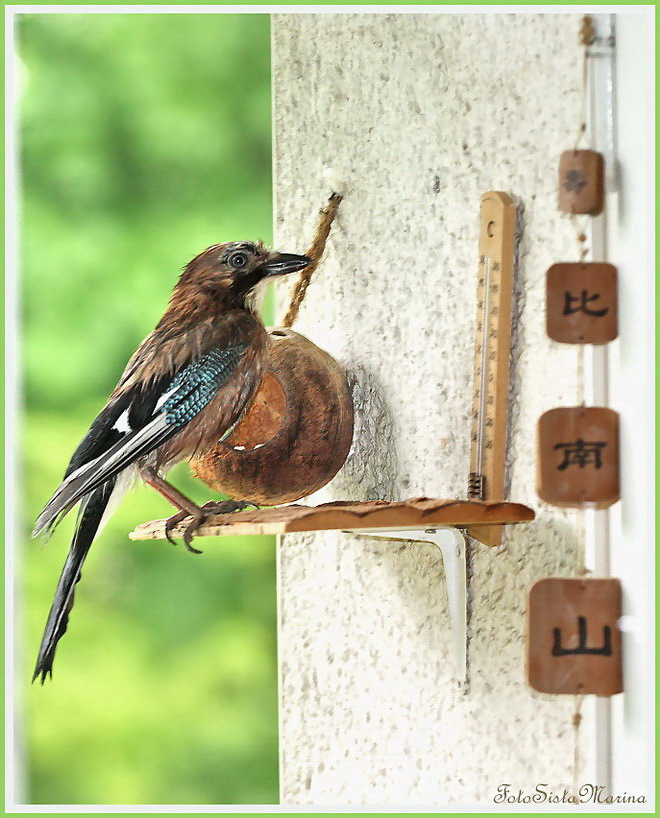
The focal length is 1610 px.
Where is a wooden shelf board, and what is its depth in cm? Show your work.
Pixel: (351, 518)
Opposite edges: (132, 533), (531, 509)
Size in the image = sqrt((531 - 132)^2 + (533 - 509)^2) = 400 px
Actual size: about 25.4 cm
Distance from the camera = focal length * actual size / size in the image = 1610 * 25.4 / 400 = 102.2 cm
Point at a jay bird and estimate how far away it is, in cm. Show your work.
Pixel: (168, 407)
Opposite edges: (33, 677), (261, 245)
Size in the image = sqrt((261 - 33)^2 + (677 - 245)^2) = 488 px
Actual size: about 34.7 cm
Distance from the camera = focal length * actual size / size in the image = 1610 * 34.7 / 488 = 114.5 cm
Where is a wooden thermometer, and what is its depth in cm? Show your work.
Pixel: (492, 353)
Opposite edges: (486, 542), (498, 191)
Size in the image = sqrt((498 - 486)^2 + (542 - 191)^2) = 351 px
Actual size: about 24.6 cm
Distance from the camera = focal length * actual size / size in the image = 1610 * 24.6 / 351 = 112.8 cm
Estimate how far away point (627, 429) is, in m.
1.010
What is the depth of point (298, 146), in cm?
139.3
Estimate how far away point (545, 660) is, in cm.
100.8
